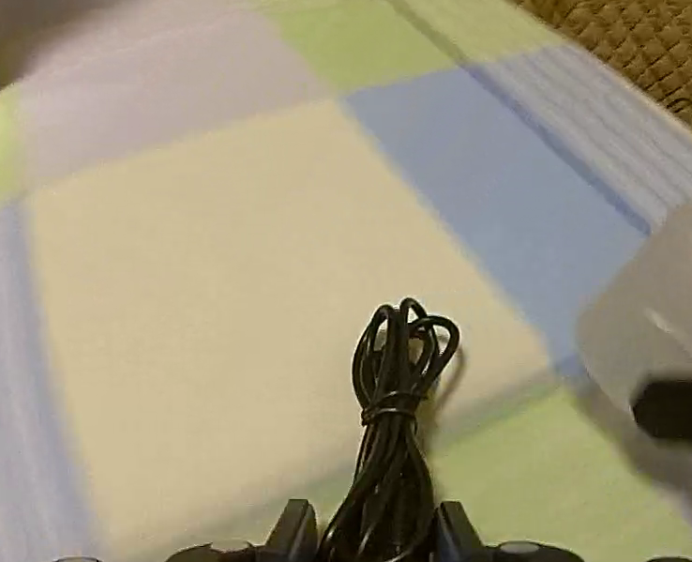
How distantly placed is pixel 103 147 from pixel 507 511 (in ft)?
0.746

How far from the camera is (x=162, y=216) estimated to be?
0.264 meters

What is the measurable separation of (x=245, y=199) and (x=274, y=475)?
0.120m

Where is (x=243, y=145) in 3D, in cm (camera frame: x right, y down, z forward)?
(-4.4, -5.9, 29.6)

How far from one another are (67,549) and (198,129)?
194mm

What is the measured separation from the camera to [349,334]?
22.6 centimetres

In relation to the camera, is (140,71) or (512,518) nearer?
(512,518)

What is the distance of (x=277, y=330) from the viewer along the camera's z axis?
8.90 inches

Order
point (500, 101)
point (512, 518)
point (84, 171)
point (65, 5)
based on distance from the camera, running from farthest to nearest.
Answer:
1. point (65, 5)
2. point (500, 101)
3. point (84, 171)
4. point (512, 518)

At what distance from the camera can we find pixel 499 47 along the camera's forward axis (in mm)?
367

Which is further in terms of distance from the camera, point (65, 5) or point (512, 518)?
point (65, 5)

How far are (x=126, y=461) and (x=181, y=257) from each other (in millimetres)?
83

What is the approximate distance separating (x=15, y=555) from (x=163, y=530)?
45 millimetres

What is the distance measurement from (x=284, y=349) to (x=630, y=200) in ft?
0.533

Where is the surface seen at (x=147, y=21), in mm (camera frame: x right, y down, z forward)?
(-118, -156, 383)

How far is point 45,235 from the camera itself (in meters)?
0.256

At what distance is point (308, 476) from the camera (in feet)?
0.626

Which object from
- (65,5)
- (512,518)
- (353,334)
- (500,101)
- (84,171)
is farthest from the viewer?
(65,5)

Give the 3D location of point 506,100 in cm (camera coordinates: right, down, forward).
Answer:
(7.8, -8.9, 32.8)

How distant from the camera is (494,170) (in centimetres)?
28.8

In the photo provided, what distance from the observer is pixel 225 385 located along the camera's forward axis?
0.211 metres

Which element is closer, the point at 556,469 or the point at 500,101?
the point at 556,469

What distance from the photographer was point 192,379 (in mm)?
213
